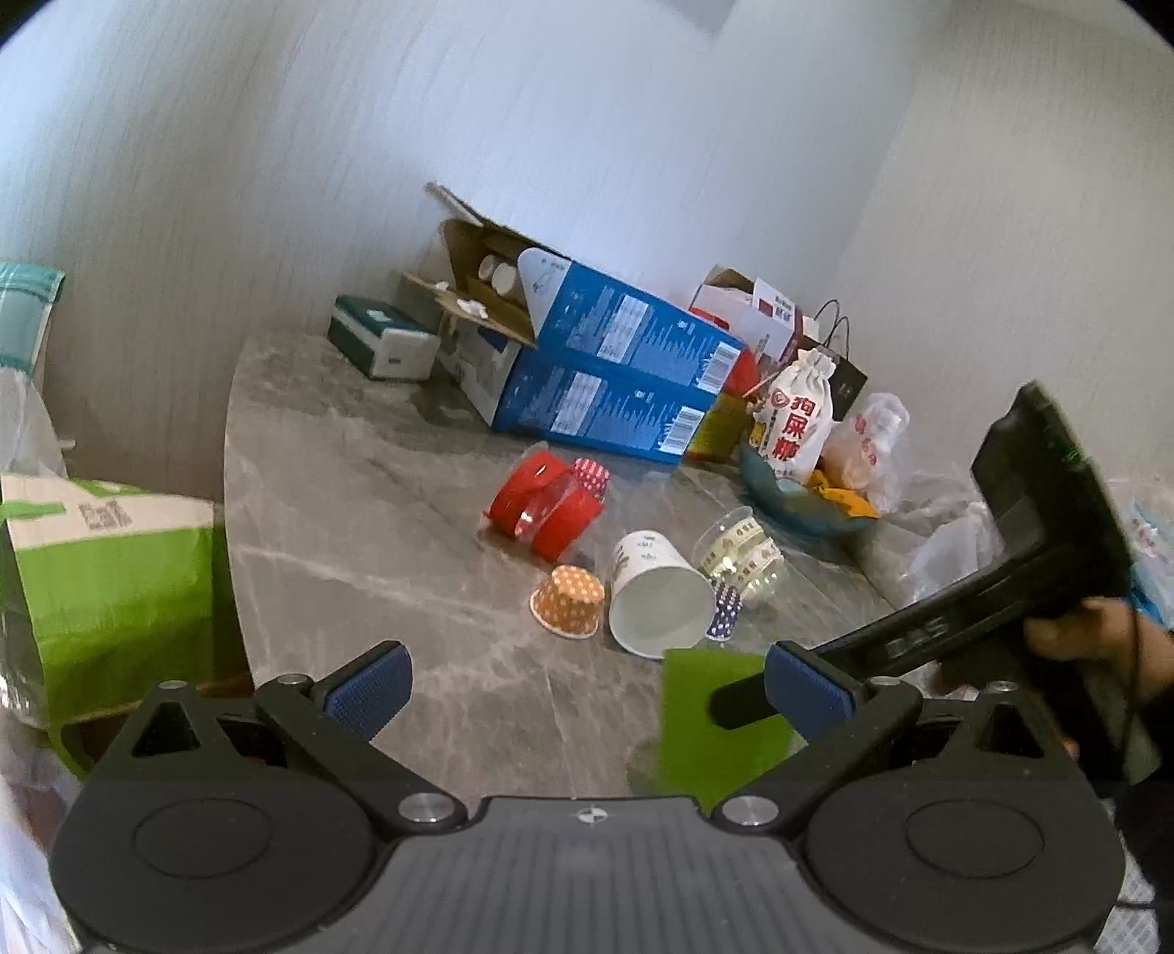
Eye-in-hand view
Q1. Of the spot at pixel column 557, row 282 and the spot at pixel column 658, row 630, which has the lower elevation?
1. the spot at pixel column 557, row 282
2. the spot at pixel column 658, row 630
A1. 2

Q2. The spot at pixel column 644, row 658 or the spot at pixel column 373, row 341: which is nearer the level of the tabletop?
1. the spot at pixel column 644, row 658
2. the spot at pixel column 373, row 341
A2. 1

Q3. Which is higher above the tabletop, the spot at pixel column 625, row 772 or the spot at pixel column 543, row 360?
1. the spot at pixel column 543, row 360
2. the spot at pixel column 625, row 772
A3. 1

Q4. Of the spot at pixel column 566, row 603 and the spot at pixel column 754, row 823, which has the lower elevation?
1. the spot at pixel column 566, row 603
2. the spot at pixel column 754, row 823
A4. 1

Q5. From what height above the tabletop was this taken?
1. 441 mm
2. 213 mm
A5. 2

